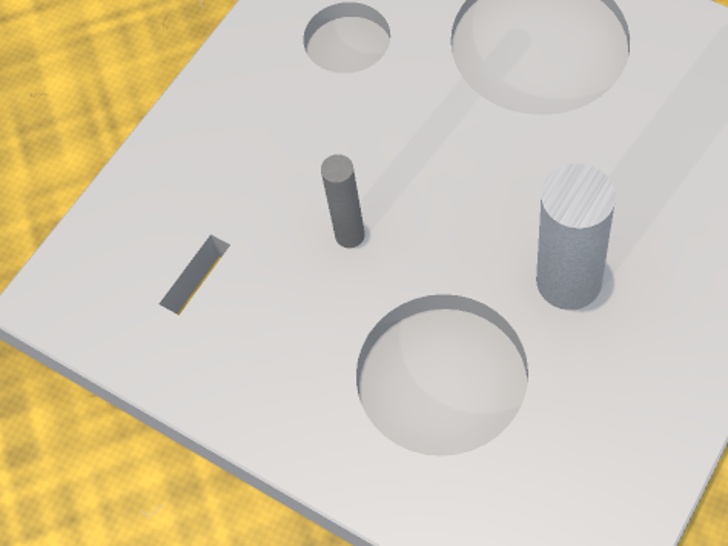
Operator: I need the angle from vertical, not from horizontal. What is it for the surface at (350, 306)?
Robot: 90 degrees.
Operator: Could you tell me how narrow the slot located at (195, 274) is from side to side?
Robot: 5 mm.
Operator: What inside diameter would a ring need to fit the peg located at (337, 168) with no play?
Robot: 6 mm.
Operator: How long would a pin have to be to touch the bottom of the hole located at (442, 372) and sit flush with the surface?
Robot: 7 mm.
